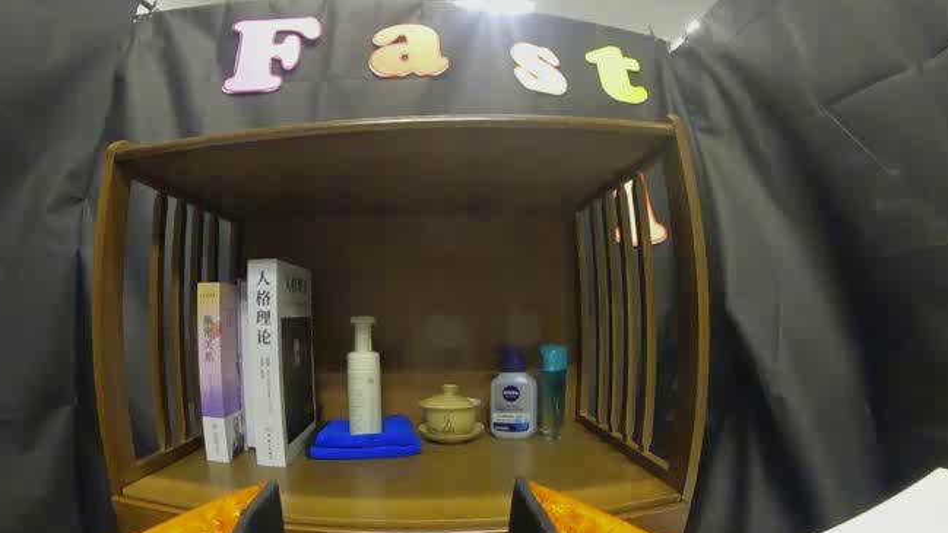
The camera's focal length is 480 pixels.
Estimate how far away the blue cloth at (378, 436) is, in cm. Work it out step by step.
True size ≈ 12.4 cm
Opposite edges: (313, 442), (417, 434)
Apparent size = √((417 - 313)² + (442 - 434)²) = 104 px
Depth = focal length × true size / apparent size = 480 × 12.4 / 104 = 57.2 cm
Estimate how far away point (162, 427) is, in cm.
46.9
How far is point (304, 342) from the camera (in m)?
0.61
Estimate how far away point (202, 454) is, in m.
0.51
